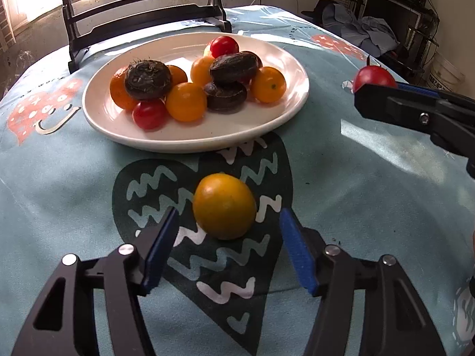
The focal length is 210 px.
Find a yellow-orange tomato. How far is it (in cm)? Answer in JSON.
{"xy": [224, 205], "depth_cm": 11.2}
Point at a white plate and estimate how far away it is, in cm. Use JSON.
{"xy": [282, 55], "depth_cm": 24.6}
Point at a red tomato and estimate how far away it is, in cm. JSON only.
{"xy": [374, 76], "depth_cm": 8.4}
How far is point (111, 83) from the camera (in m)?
0.17
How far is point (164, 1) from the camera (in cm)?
77.8
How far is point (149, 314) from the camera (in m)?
0.09
